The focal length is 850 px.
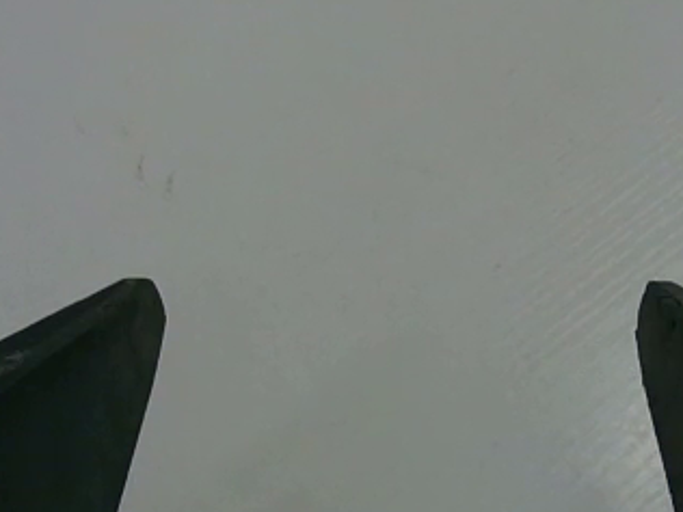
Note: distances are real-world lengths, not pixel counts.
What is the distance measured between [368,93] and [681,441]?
23.6 cm

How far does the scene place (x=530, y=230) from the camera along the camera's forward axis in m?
0.298

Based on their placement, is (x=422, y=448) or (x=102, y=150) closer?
(x=422, y=448)

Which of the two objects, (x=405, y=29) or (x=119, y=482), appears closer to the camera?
(x=119, y=482)

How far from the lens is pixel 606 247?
0.288 metres

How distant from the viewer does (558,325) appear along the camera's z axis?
0.283 metres

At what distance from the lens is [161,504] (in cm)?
29.8

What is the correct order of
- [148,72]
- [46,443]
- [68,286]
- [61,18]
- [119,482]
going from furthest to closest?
1. [61,18]
2. [148,72]
3. [68,286]
4. [119,482]
5. [46,443]

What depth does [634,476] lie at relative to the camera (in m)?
0.259

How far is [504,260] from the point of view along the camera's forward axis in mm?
296

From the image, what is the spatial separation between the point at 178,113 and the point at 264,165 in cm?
4.9

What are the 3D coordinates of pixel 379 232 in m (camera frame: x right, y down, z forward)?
(0.015, -0.009, 0.313)

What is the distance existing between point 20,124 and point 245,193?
0.115 meters

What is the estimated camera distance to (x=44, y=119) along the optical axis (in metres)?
0.375

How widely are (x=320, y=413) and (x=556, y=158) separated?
0.124m

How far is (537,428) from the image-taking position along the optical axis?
0.273m

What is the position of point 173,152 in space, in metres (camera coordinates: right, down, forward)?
(-0.067, -0.043, 0.351)

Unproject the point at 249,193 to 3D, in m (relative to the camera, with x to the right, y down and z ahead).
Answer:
(-0.035, -0.025, 0.334)

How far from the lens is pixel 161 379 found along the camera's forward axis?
315 millimetres

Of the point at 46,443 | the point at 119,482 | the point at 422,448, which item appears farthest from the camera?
the point at 422,448

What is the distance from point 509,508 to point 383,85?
0.167 meters

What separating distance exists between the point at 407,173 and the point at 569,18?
0.091 m

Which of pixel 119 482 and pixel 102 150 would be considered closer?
pixel 119 482
